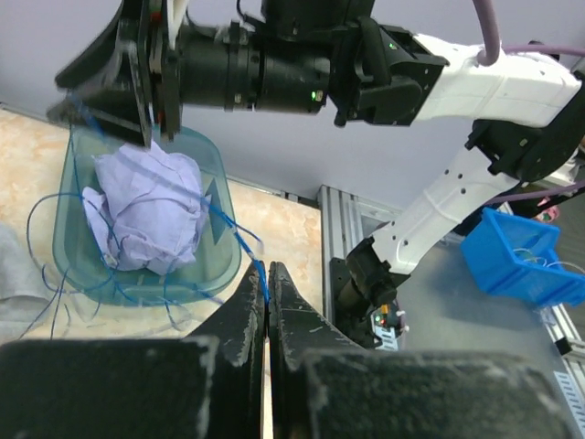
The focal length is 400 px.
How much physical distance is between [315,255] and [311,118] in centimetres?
27.4

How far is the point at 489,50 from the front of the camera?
0.342 meters

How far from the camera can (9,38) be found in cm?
69.4

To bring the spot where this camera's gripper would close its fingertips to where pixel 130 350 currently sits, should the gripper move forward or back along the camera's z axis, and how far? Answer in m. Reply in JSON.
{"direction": "back", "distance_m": 0.116}

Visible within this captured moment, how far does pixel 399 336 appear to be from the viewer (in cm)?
69.6

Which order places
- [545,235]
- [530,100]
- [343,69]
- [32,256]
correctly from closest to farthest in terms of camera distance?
[343,69]
[530,100]
[32,256]
[545,235]

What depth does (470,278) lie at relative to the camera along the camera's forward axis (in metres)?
0.882

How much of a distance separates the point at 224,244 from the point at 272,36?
38.9 centimetres

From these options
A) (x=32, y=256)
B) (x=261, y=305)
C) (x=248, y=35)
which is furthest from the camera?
(x=32, y=256)

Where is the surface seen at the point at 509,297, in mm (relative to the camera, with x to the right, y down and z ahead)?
(470, 170, 884)

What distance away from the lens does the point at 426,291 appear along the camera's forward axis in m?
0.793

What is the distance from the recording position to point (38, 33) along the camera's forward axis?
0.687 metres

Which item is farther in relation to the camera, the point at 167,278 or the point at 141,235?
the point at 167,278

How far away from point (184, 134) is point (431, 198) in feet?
1.493

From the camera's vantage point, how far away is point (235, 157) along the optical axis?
2.820 feet

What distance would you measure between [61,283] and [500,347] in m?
0.771

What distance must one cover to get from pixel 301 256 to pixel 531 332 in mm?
508

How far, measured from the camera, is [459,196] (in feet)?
1.643

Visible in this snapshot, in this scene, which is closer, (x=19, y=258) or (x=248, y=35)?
(x=248, y=35)

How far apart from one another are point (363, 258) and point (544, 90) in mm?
311

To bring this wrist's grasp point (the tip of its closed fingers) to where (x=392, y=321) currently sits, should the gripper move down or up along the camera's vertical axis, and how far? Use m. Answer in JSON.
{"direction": "down", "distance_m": 0.160}

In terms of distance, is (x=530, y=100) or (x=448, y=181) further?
(x=448, y=181)

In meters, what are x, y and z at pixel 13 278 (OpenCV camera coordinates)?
(-0.352, 0.075, 0.472)

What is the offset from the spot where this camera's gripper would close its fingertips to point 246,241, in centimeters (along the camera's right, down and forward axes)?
(-7.6, 2.2, 56.8)

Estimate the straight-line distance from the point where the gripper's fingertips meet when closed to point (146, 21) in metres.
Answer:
0.179

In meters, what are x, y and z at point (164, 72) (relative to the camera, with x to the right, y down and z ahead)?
(-0.081, -0.093, 0.245)

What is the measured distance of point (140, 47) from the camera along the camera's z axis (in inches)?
9.08
